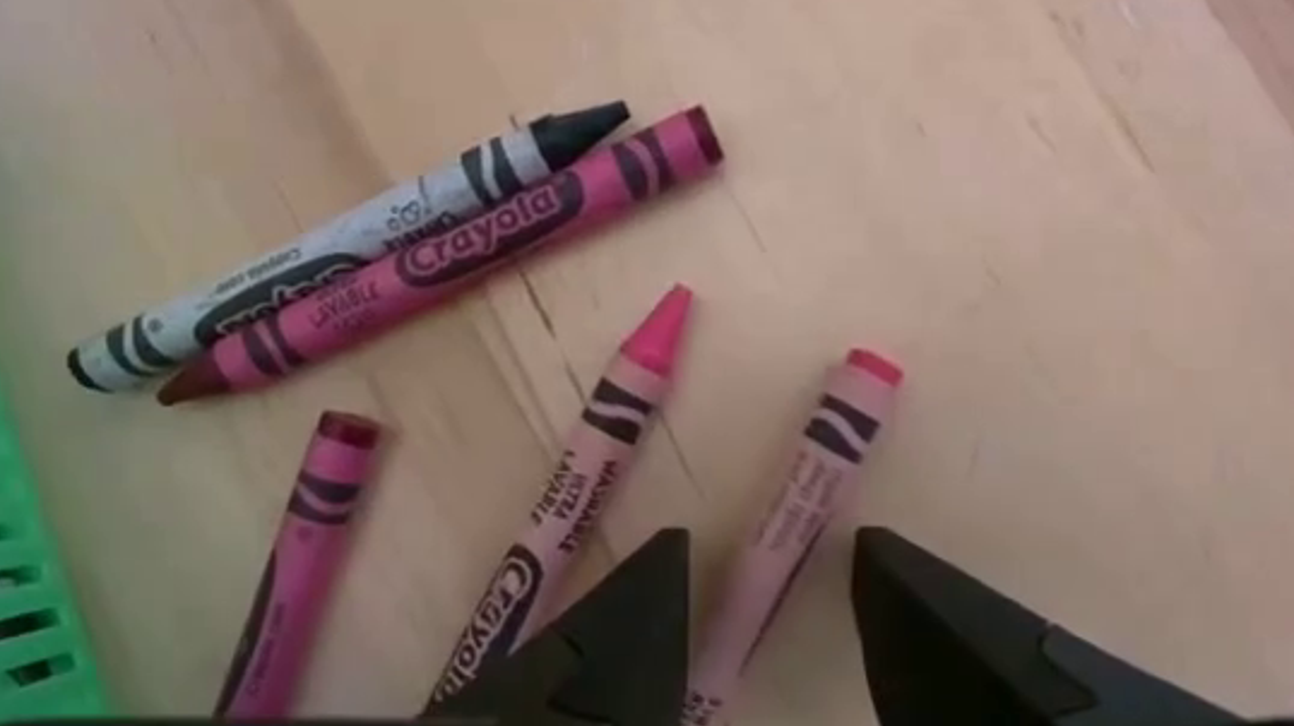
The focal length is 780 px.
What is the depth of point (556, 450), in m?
0.108
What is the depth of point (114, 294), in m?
0.116
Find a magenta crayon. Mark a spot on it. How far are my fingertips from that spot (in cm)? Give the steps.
Where the fingertips would meet: at (780, 553), depth ≈ 10.9 cm
Magenta crayon: at (667, 155), depth ≈ 10.0 cm
Ahead = object depth - fingertip depth = 10.0 - 10.9 = -0.9 cm
Right of the fingertips ≈ -1.5 cm
Down from the fingertips ≈ -5.3 cm
Total distance = √(ahead² + right² + down²) = √((-0.9)² + (-1.5)² + (-5.3)²) = 5.6 cm
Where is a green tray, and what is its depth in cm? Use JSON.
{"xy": [20, 671], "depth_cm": 10.7}
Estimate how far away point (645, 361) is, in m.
0.102
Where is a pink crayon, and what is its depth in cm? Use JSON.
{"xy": [847, 417], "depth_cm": 10.0}
